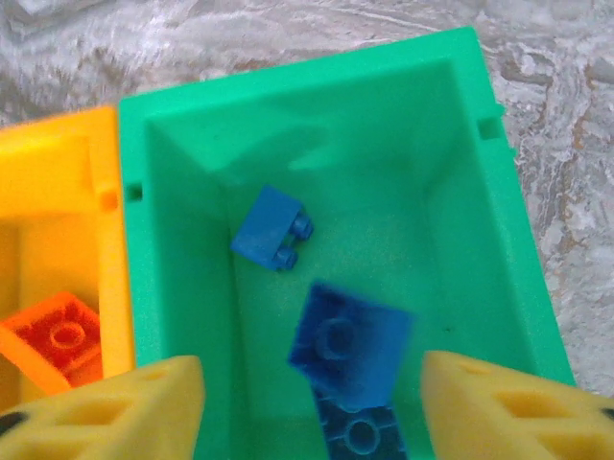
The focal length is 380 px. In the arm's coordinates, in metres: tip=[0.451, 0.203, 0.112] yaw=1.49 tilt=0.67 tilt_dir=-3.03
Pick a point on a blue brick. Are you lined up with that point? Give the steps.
Blue brick: pixel (349, 343)
Going straight down, the gripper lands at: (335, 347)
Gap right in the image ≈ 0.006 m
Gap up in the image ≈ 0.001 m
Image right, in the arm's axes = (cos(yaw), sin(yaw)) = (cos(1.49), sin(1.49)) = (0.081, 0.997)
Image up, in the arm's axes = (-sin(yaw), cos(yaw)) = (-0.997, 0.081)
Move = gap right × image right + gap up × image up = 0.006 × (0.081, 0.997) + 0.001 × (-0.997, 0.081) = (-0.001, 0.006) m
Goal = tip + move = (0.451, 0.203) + (-0.001, 0.006) = (0.450, 0.209) m
Length of the move = √((-0.001)² + 0.006²) = 0.006 m
Lined up (within 0.02 m)? 0.006 < 0.02, so yes
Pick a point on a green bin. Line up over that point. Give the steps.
Green bin: pixel (173, 268)
Going straight down, the gripper lands at: (335, 347)
Gap right in the image ≈ -0.049 m
Gap up in the image ≈ 0.030 m
Image right, in the arm's axes = (cos(yaw), sin(yaw)) = (cos(1.49), sin(1.49)) = (0.081, 0.997)
Image up, in the arm's axes = (-sin(yaw), cos(yaw)) = (-0.997, 0.081)
Move = gap right × image right + gap up × image up = -0.049 × (0.081, 0.997) + 0.030 × (-0.997, 0.081) = (-0.034, -0.046) m
Goal = tip + move = (0.451, 0.203) + (-0.034, -0.046) = (0.417, 0.157) m
Length of the move = √((-0.034)² + (-0.046)²) = 0.057 m
Already lined up (within 0.02 m)? 0.057 ≥ 0.02, so no
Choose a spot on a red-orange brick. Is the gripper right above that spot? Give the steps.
Red-orange brick: pixel (58, 341)
Going straight down, the gripper lands at: (335, 347)
Gap right in the image ≈ -0.124 m
Gap up in the image ≈ 0.003 m
Image right, in the arm's axes = (cos(yaw), sin(yaw)) = (cos(1.49), sin(1.49)) = (0.081, 0.997)
Image up, in the arm's axes = (-sin(yaw), cos(yaw)) = (-0.997, 0.081)
Move = gap right × image right + gap up × image up = -0.124 × (0.081, 0.997) + 0.003 × (-0.997, 0.081) = (-0.013, -0.123) m
Goal = tip + move = (0.451, 0.203) + (-0.013, -0.123) = (0.438, 0.080) m
Length of the move = √((-0.013)² + (-0.123)²) = 0.124 m
Lined up (within 0.02 m)? 0.124 ≥ 0.02, so no
